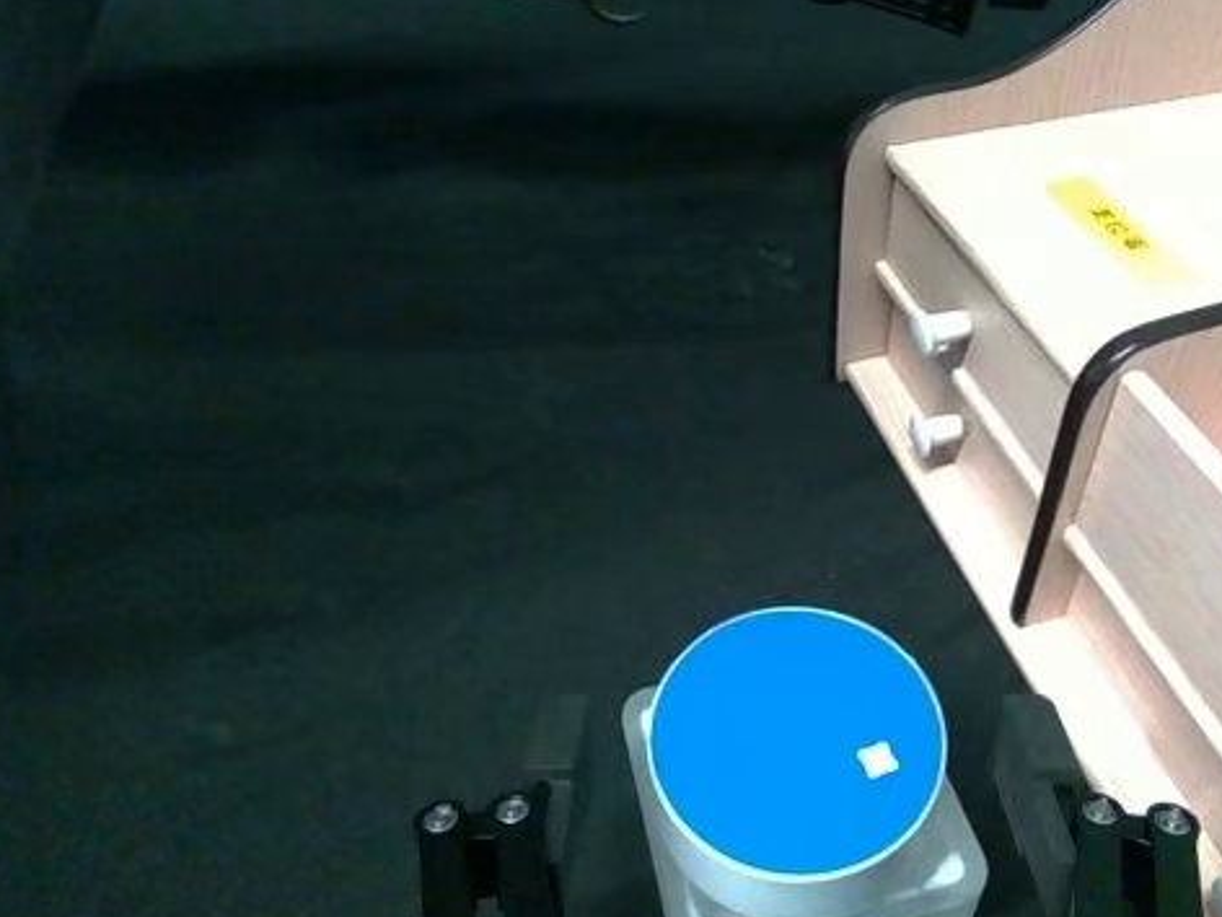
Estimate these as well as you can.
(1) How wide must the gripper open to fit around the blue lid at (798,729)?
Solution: 5.1 cm
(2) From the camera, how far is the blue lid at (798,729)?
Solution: 18.0 cm
